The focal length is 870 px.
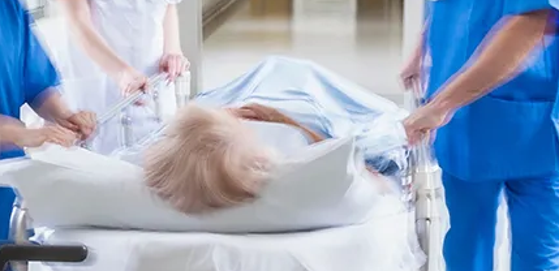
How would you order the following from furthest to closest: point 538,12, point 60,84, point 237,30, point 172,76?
point 237,30 > point 172,76 > point 60,84 > point 538,12

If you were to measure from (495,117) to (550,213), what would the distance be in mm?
229

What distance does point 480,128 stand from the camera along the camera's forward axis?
6.07 ft

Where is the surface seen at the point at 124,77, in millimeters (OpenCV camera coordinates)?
(-406, -152, 2276)

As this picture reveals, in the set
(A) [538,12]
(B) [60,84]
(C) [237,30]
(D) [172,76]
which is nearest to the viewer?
(A) [538,12]

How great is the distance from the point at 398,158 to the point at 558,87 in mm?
395

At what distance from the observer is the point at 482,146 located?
1856 millimetres

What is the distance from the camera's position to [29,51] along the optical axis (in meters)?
1.77

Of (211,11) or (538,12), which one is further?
(211,11)

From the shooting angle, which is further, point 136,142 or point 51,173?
point 136,142

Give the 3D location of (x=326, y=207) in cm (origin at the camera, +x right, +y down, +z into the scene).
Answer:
(7, 11, 135)

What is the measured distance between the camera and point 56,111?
183cm

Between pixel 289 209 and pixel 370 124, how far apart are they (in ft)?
3.47

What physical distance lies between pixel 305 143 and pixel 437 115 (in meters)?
0.35

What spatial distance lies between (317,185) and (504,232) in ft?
5.92

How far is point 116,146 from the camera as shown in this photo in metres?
2.25

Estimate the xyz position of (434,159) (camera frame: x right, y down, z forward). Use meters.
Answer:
(0.36, 0.05, 2.01)

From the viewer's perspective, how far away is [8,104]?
170 cm

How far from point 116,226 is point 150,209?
63 millimetres

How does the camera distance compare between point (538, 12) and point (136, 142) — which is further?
point (136, 142)

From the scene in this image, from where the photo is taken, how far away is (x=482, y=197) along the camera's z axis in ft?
6.40

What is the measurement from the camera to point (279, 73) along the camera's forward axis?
272cm

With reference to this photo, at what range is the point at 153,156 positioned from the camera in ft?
4.62
